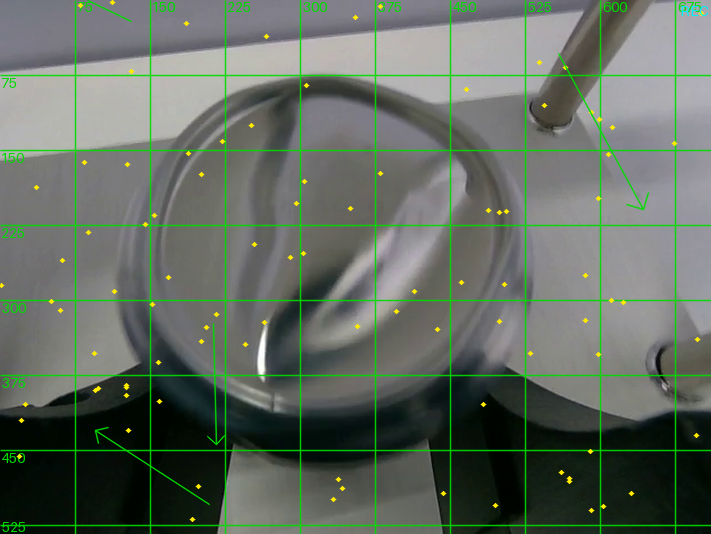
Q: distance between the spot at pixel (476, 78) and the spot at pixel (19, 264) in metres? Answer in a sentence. The vector from the spot at pixel (476, 78) to the spot at pixel (19, 264) has a length of 0.337 m.
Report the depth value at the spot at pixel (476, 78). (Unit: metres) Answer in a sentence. The distance between the lens and the spot at pixel (476, 78) is 0.359 m.
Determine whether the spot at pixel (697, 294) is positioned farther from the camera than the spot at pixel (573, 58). Yes.
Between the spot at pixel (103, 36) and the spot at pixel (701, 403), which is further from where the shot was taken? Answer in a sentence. Of the spot at pixel (701, 403) and the spot at pixel (103, 36), the one sitting further away is the spot at pixel (103, 36).
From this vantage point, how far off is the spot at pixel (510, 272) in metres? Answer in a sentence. Seen from the camera, the spot at pixel (510, 272) lies at a depth of 0.211 m.
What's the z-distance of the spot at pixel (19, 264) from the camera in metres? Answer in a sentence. Judging by eye, the spot at pixel (19, 264) is 0.199 m from the camera.
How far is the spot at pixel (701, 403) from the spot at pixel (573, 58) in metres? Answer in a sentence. Measured in 3D, the distance from the spot at pixel (701, 403) to the spot at pixel (573, 58) is 0.174 m.
